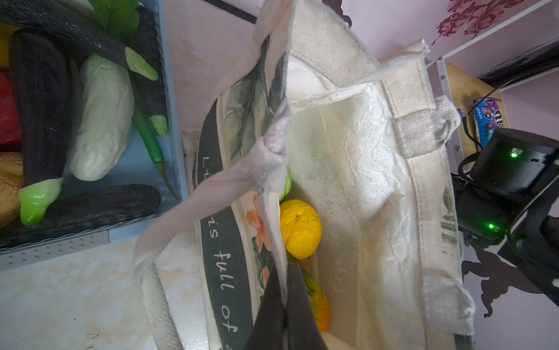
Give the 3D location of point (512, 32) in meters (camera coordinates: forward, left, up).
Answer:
(0.469, -0.558, 0.303)

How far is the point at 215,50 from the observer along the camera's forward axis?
1.090 feet

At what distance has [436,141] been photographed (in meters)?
0.162

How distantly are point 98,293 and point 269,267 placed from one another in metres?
0.237

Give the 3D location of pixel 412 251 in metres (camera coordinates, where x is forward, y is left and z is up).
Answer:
(0.197, -0.132, -0.080)

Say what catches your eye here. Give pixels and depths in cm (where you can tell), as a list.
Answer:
- dark aubergine (42, 100)
- strap handle (212, 197)
- pale long vegetable (100, 121): 20.6 cm

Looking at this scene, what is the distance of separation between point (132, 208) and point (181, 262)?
0.296 feet

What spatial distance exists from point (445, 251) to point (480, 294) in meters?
0.648

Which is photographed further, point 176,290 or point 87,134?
point 176,290

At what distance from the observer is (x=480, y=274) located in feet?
1.903

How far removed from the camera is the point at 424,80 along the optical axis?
157 mm

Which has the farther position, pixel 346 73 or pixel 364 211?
pixel 364 211

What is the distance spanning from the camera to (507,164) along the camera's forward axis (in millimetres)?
218

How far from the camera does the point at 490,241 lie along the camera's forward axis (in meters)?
0.241

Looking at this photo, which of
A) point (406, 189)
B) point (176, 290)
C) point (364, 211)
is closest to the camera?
point (406, 189)

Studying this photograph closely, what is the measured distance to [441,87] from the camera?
1.202 feet

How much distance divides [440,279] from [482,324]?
2.185 ft

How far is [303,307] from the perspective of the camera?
0.068 metres
